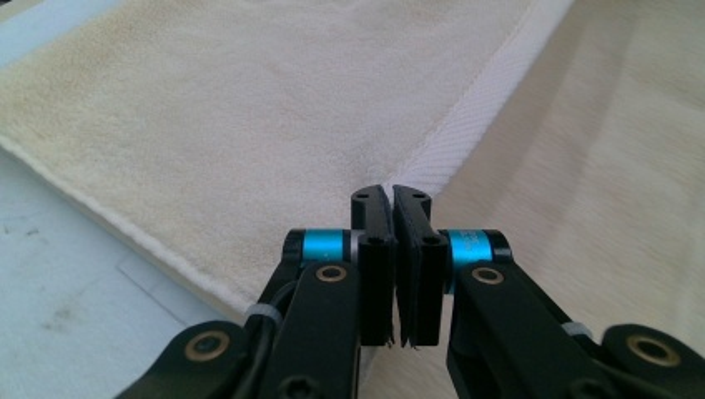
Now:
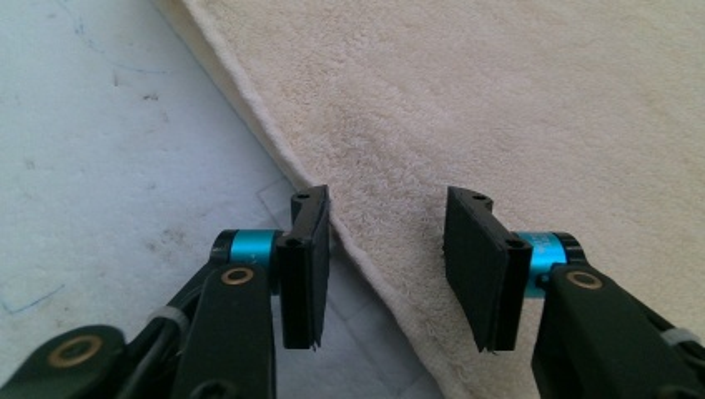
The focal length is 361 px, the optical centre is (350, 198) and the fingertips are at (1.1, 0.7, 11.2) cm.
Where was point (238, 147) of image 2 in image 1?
[99, 242]
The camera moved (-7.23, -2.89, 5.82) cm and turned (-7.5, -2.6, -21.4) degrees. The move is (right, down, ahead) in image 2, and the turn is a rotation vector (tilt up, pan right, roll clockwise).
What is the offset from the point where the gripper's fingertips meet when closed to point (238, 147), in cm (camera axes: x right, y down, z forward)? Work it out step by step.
Match in image 1: (99, 242)
Lens distortion: small
Corrected for the turn = (99, 242) rotated by (7.5, 2.6, 21.4) degrees = (130, 106)
Disparity in x = 130 − 238 = -108 px
Pixels from centre = 130 − 350 = -220 px
Depth = (focal length × move right − pixels from centre × move ahead) / disparity = (361 × (-7.23) − (-220) × 5.82) / (-108) = (-2610.03 − (-1280.4)) / (-108) = -1329.63 / (-108) = 12.3 cm
Right of the camera = (x − centre x) × depth / focal length = (238 − 350) × 12.3 / 361 = -3.8 cm
Down from the camera = (y − centre y) × depth / focal length = (147 − 198) × 12.3 / 361 = -1.7 cm
Offset = (right, down, depth) − fingertips = (-3.8, -1.7, 12.3) − (1.1, 0.7, 11.2) = (-4.9, -2.4, 1.1) cm
Would the fingertips close on that exact spot? no
